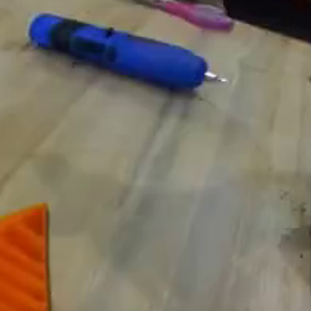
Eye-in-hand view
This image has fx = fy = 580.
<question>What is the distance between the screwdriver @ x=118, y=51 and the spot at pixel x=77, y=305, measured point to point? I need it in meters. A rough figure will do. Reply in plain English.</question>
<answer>It's about 0.36 meters.</answer>
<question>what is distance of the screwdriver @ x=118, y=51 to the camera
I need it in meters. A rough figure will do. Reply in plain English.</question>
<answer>Looks like 0.66 meters.</answer>
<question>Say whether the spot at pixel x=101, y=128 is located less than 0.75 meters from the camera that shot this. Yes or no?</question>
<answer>Yes.</answer>
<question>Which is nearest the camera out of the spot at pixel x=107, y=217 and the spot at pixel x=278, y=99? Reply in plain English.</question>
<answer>The spot at pixel x=107, y=217 is nearer the lens.</answer>
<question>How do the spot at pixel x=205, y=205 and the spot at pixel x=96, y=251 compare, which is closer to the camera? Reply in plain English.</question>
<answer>The spot at pixel x=96, y=251 is in front.</answer>
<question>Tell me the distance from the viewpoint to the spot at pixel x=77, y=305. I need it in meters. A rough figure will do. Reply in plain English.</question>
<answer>0.37 meters from the camera.</answer>
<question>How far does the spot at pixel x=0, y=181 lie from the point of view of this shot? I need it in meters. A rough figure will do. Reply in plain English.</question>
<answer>It's 0.45 meters away.</answer>
